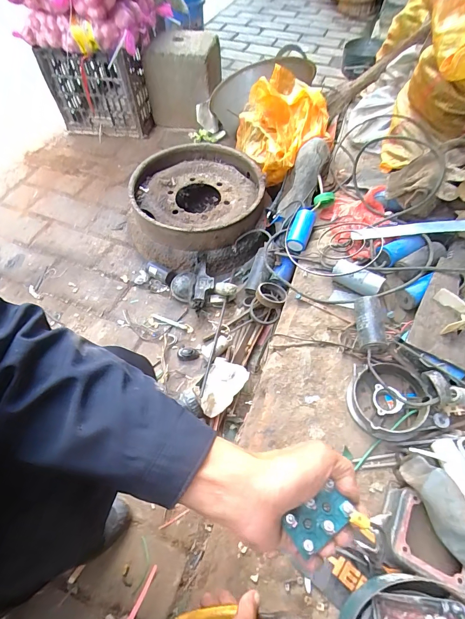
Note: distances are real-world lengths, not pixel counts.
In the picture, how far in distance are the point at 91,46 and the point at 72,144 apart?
1.282 ft

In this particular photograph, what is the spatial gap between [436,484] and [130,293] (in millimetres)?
836

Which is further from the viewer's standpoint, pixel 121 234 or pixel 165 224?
pixel 121 234

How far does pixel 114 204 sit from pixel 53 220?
22.1cm

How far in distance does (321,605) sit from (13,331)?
20.46 inches

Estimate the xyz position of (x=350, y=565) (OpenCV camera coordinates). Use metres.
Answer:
(0.168, 0.365, 0.473)

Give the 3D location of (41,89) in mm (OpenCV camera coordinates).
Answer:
(-830, -957, 1446)

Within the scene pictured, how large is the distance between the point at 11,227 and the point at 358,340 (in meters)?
1.28

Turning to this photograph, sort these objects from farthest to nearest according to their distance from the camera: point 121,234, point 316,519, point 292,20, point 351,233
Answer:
point 292,20 > point 121,234 > point 351,233 > point 316,519

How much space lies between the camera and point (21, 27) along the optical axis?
129.4cm

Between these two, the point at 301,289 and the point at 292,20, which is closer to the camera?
the point at 301,289

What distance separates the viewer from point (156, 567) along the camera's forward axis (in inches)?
23.84

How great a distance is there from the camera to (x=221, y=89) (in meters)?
1.19

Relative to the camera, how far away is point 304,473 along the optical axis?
26.3 cm

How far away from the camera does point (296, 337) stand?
69.4 centimetres

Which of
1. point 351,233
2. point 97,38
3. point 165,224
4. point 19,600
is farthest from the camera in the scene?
point 97,38

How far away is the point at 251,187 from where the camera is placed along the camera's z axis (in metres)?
1.04

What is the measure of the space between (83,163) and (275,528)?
1567 millimetres

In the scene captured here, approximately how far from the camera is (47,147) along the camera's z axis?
5.011 feet

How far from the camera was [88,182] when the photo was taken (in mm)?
1341

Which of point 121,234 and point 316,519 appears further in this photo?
point 121,234

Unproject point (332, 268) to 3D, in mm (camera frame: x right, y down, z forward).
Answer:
(221, -90, 731)

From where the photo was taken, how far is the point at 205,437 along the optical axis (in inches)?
10.73
